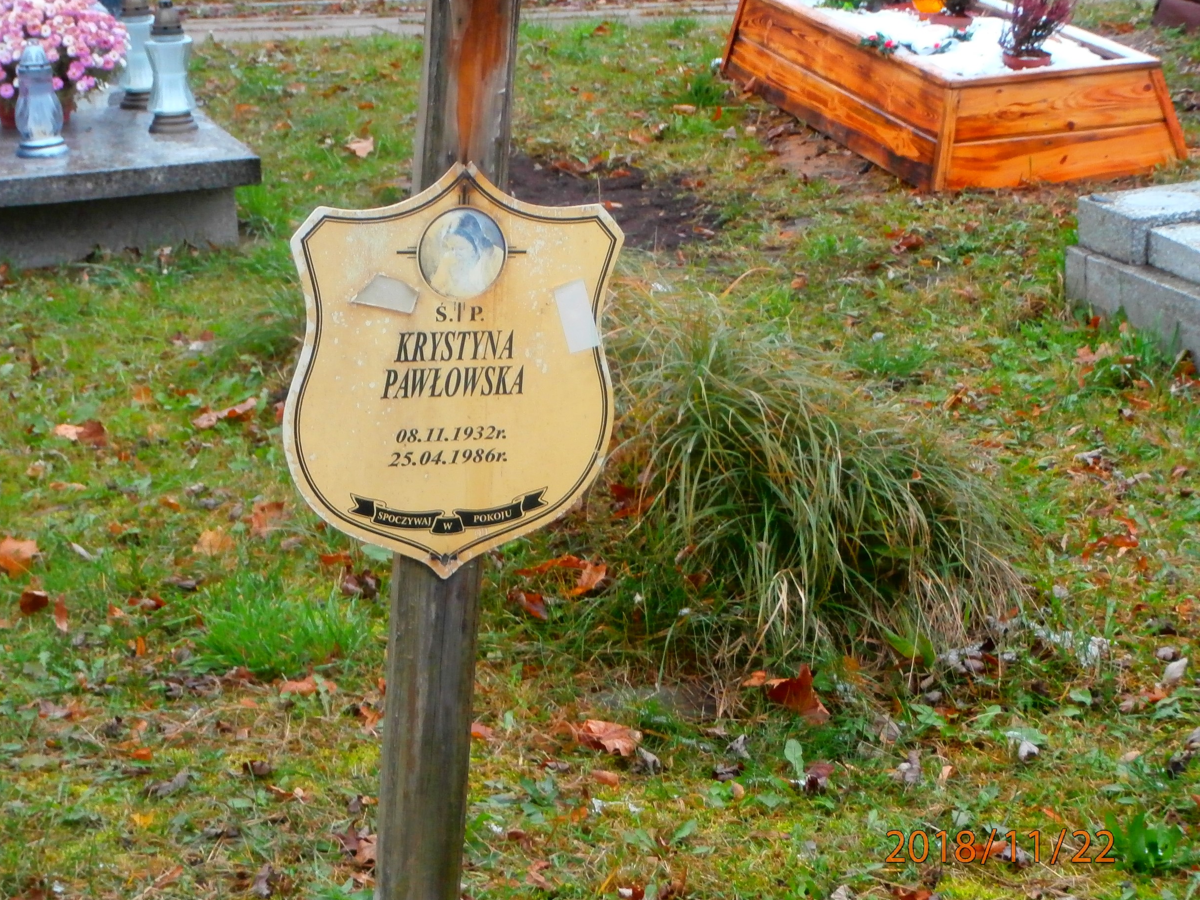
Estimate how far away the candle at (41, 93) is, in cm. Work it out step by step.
Edges: (38, 45), (42, 158)
Actual size: about 26.4 cm
Size in pixels = sqrt((42 - 38)^2 + (158 - 45)^2) = 113 px
Focal length: about 2910 px
Depth = focal length * actual size / size in pixels = 2910 * 26.4 / 113 = 679.9 cm
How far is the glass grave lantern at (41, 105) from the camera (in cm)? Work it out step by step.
Edges: (33, 40), (38, 158)
Actual size: about 27.7 cm
Size in pixels = sqrt((38 - 33)^2 + (158 - 40)^2) = 118 px
Depth = focal length * actual size / size in pixels = 2910 * 27.7 / 118 = 683.1 cm
